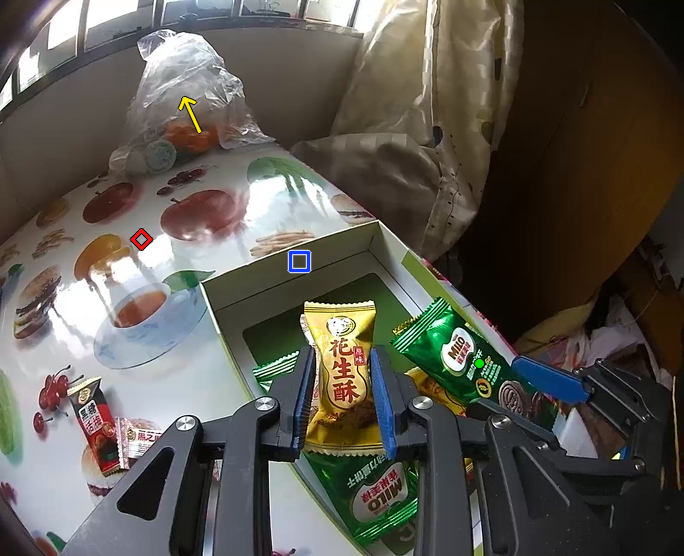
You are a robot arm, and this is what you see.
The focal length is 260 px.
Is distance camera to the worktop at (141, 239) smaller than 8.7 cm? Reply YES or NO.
NO
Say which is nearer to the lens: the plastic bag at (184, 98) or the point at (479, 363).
the point at (479, 363)
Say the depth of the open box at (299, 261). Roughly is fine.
19 cm
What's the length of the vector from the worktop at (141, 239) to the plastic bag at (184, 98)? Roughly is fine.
18 cm
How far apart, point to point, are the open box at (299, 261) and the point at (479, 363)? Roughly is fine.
14 cm
